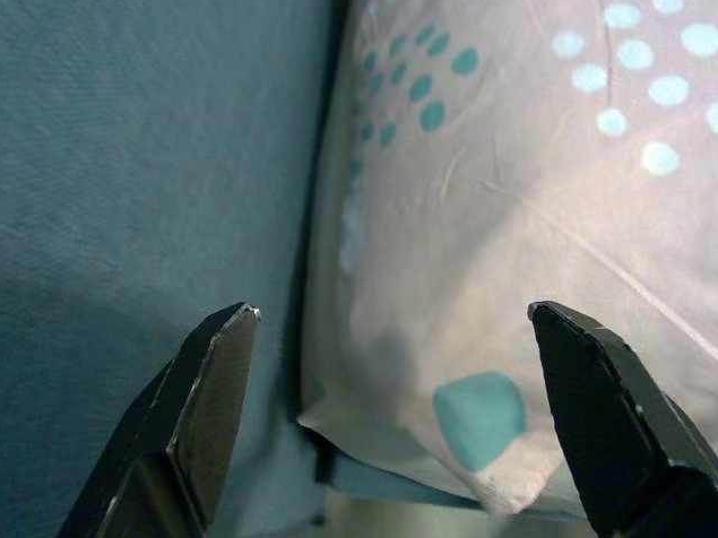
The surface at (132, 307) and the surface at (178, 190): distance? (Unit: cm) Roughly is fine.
4 cm.
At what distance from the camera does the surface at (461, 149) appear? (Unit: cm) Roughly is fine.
19 cm.
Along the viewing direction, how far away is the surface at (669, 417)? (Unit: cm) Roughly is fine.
7 cm.
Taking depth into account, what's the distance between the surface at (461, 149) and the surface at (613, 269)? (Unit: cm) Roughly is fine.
8 cm.
